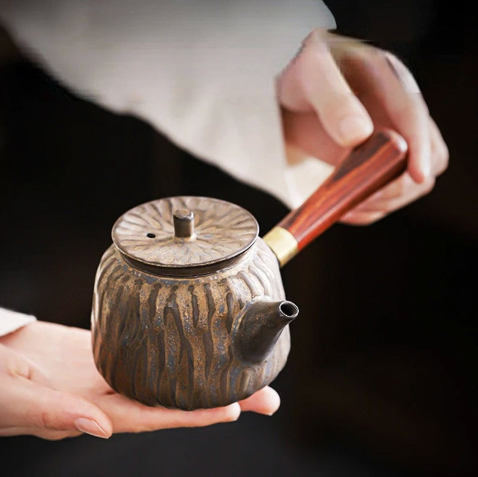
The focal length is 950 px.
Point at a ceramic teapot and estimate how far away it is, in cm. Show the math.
Position in the image: (213, 288)
Opposite edges: (103, 376), (400, 137)
Apparent size = sqrt((400 - 103)^2 + (376 - 137)^2) = 381 px
Actual size ≈ 16.6 cm
Depth = focal length * actual size / apparent size = 950 * 16.6 / 381 = 41.4 cm
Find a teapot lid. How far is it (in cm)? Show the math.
Position in the image: (184, 233)
Opposite edges: (112, 236), (258, 228)
Apparent size = sqrt((258 - 112)^2 + (236 - 228)^2) = 146 px
Actual size ≈ 6.4 cm
Depth = focal length * actual size / apparent size = 950 * 6.4 / 146 = 41.6 cm
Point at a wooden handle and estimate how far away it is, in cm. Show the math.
Position in the image: (340, 193)
Opposite edges: (274, 251), (402, 138)
Apparent size = sqrt((402 - 274)^2 + (251 - 138)^2) = 171 px
Actual size ≈ 9.0 cm
Depth = focal length * actual size / apparent size = 950 * 9.0 / 171 = 50.0 cm
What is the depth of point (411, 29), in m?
0.55
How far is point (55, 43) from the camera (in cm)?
53.8
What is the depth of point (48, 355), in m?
0.50
